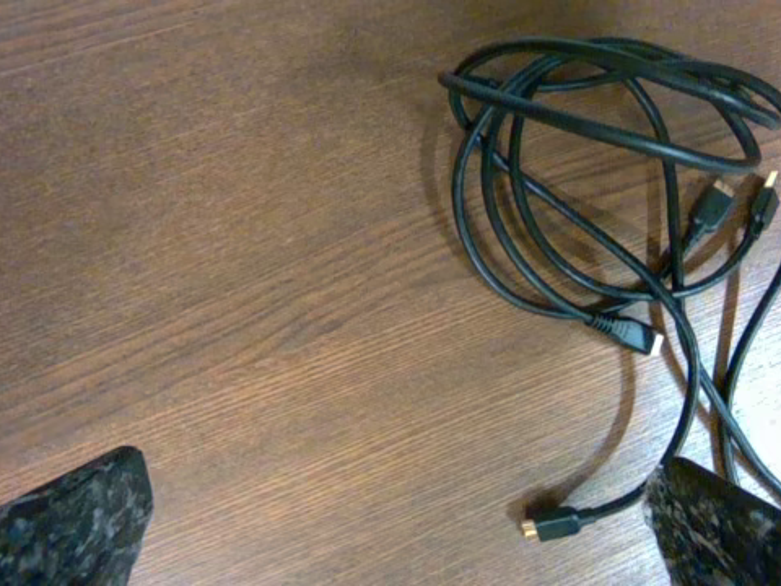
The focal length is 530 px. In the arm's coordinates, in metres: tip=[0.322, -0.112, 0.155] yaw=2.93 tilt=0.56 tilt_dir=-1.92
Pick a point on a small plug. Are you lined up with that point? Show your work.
Small plug: at (710, 212)
Spot straight below the gripper: (379, 396)
Error right in the picture ~ 0.173 m
Error up in the picture ~ 0.098 m
Picture right, in the arm's axes = (cos(yaw), sin(yaw)) = (cos(2.93), sin(2.93)) = (-0.978, 0.210)
Picture up, in the arm's axes = (-sin(yaw), cos(yaw)) = (-0.210, -0.978)
Move = error right * picture right + error up * picture up = 0.173 * (-0.978, 0.210) + 0.098 * (-0.210, -0.978) = (-0.190, -0.060) m
New position = tip + move = (0.322, -0.112) + (-0.190, -0.060) = (0.132, -0.172) m
Length of the move = sqrt((-0.190)**2 + (-0.060)**2) = 0.199 m
Lined up (within 0.02 m)? 0.199 >= 0.02, so no
